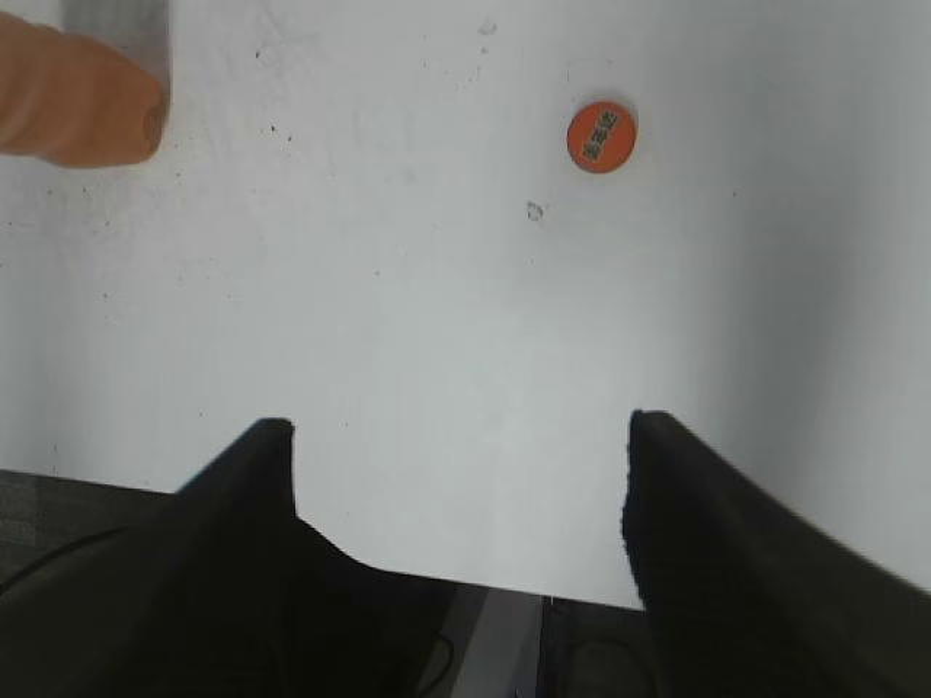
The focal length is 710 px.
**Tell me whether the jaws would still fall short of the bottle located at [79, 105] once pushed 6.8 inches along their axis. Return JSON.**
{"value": true}

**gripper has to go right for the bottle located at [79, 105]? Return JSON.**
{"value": false}

